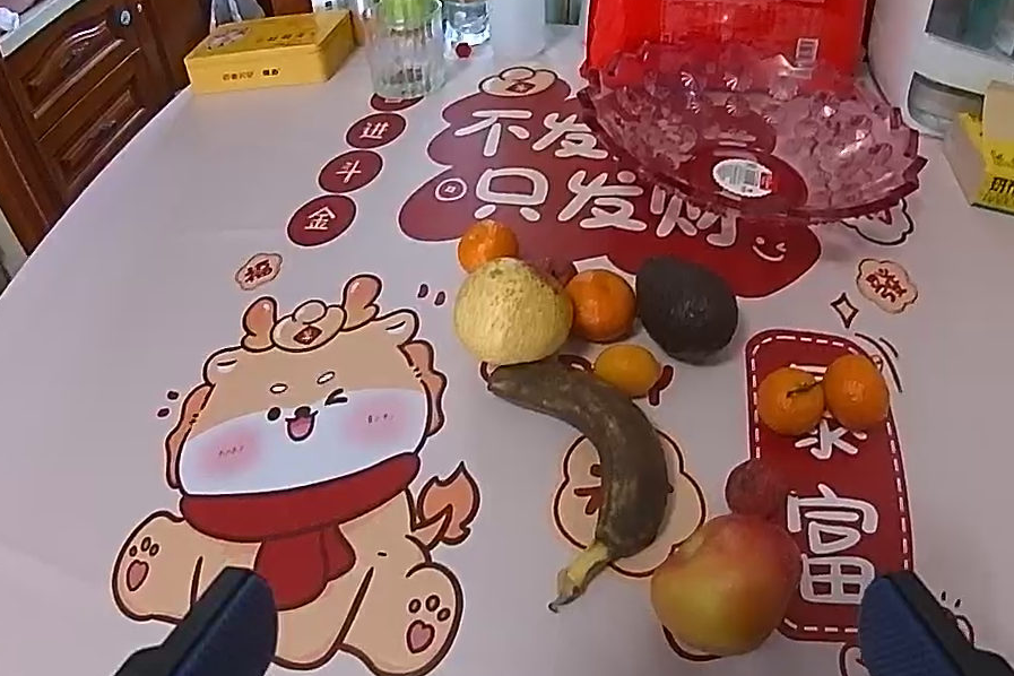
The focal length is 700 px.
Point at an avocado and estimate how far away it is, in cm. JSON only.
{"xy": [686, 305], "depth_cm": 39.2}
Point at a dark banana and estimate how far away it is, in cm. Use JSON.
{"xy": [609, 461], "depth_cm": 35.6}
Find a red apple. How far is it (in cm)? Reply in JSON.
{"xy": [726, 583], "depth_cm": 28.0}
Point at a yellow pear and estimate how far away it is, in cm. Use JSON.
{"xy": [511, 314], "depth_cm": 37.1}
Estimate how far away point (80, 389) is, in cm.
41.3
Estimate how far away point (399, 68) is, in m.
0.615
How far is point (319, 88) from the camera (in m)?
0.667
